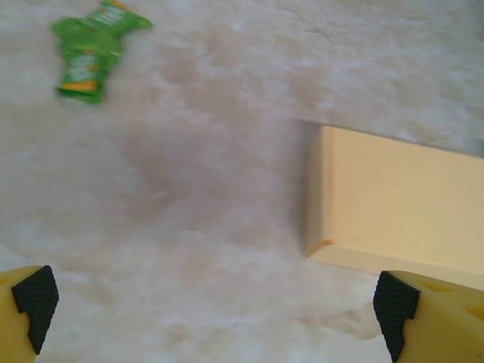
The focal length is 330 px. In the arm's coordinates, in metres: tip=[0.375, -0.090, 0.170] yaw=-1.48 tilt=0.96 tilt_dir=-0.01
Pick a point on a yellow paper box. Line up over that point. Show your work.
Yellow paper box: pixel (401, 206)
Going straight down, the gripper lands at: (181, 320)
Gap right in the image ≈ 0.158 m
Gap up in the image ≈ 0.077 m
Image right, in the arm's axes = (cos(yaw), sin(yaw)) = (cos(-1.48), sin(-1.48)) = (0.091, -0.996)
Image up, in the arm's axes = (-sin(yaw), cos(yaw)) = (0.996, 0.091)
Move = gap right × image right + gap up × image up = 0.158 × (0.091, -0.996) + 0.077 × (0.996, 0.091) = (0.091, -0.150) m
New position = tip + move = (0.375, -0.090) + (0.091, -0.150) = (0.466, -0.240) m
Distance to move = √(0.091² + (-0.150)²) = 0.175 m
Already lined up (within 0.02 m)? 0.175 ≥ 0.02, so no
